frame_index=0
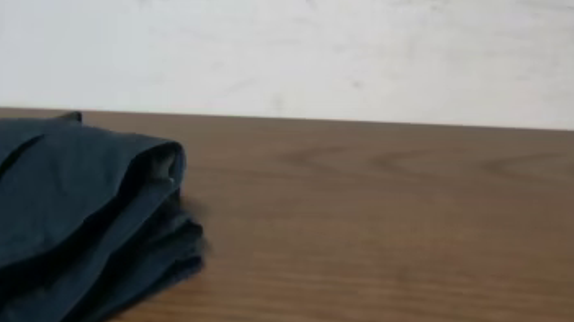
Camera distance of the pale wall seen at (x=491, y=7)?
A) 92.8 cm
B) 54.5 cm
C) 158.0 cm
B) 54.5 cm
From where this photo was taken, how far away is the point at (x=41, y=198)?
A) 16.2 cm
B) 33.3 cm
B) 33.3 cm
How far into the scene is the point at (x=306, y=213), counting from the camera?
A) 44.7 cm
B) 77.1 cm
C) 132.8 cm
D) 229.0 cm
A) 44.7 cm
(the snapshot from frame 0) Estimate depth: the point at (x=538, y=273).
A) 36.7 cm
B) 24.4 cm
A) 36.7 cm
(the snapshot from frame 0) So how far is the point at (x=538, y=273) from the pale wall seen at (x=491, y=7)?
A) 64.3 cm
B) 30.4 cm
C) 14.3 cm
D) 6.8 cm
B) 30.4 cm
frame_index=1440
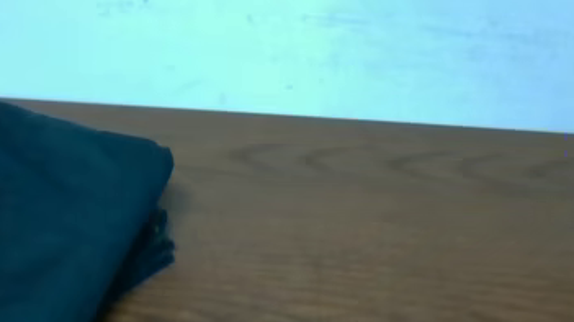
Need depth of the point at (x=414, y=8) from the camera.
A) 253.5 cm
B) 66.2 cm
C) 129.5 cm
B) 66.2 cm
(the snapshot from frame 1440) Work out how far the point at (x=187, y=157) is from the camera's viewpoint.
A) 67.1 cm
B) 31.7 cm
A) 67.1 cm
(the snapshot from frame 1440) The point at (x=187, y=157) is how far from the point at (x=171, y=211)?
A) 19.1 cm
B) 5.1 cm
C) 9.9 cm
C) 9.9 cm
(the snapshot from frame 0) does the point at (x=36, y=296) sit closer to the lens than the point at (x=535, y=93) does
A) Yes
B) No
A) Yes
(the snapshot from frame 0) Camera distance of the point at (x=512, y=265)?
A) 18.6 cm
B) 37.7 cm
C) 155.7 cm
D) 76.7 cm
B) 37.7 cm
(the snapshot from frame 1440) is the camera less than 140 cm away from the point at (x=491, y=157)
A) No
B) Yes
B) Yes
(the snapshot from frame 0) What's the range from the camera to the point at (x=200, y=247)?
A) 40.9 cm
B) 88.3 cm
A) 40.9 cm
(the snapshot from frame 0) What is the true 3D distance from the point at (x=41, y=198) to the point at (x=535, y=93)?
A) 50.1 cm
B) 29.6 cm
A) 50.1 cm
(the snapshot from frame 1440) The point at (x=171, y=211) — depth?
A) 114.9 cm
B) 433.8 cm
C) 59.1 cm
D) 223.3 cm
C) 59.1 cm
